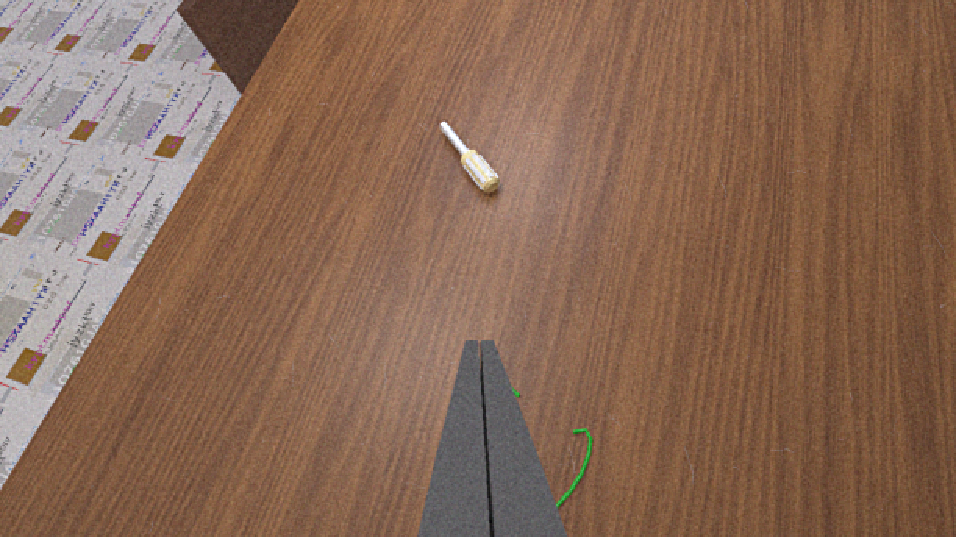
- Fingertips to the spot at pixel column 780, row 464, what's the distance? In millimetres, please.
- 352 mm
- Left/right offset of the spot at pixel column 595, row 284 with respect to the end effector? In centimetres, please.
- Right 12 cm
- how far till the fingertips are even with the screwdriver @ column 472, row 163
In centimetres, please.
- 39 cm
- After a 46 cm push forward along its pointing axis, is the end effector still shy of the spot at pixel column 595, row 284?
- No
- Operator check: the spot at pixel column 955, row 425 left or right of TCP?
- Right
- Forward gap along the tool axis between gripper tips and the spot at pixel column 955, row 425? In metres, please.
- 0.16 m
